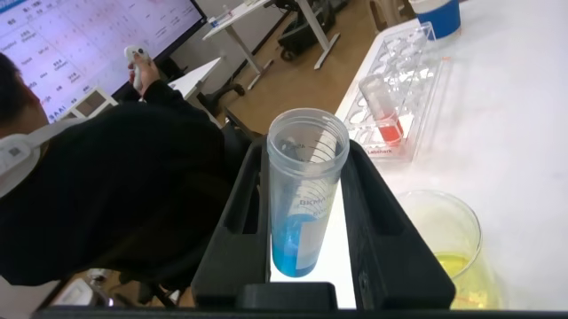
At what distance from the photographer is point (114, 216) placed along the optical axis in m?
0.607

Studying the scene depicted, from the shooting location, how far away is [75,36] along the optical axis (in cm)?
234.1

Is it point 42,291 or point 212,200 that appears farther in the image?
point 42,291

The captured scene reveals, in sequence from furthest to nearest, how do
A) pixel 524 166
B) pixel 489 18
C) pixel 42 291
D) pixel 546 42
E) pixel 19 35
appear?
1. pixel 42 291
2. pixel 19 35
3. pixel 489 18
4. pixel 546 42
5. pixel 524 166

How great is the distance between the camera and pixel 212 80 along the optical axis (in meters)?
3.638

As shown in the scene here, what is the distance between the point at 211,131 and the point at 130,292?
5.315ft

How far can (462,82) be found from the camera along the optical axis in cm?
43.2

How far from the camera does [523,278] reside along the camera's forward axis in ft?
0.783

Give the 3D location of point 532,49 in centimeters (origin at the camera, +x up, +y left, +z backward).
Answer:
(15.4, -35.7, -40.0)

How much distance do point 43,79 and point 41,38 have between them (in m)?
0.311

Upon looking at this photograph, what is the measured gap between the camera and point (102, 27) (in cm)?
246.9

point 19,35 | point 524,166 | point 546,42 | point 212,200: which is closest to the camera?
point 524,166

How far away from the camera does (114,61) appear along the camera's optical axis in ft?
8.331

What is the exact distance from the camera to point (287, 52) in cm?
317.7

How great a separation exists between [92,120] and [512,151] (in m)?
0.705

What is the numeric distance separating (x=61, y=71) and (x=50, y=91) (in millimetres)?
190

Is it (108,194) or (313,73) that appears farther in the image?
(313,73)

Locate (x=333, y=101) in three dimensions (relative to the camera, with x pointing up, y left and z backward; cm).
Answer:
(40.4, -38.5, -203.2)

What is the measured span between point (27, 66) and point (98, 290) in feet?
5.768

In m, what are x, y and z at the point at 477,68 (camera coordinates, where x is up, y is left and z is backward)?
(0.138, -0.305, -0.435)

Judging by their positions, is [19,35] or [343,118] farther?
[19,35]

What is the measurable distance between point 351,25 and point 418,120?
2.758m

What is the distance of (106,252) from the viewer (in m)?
0.644
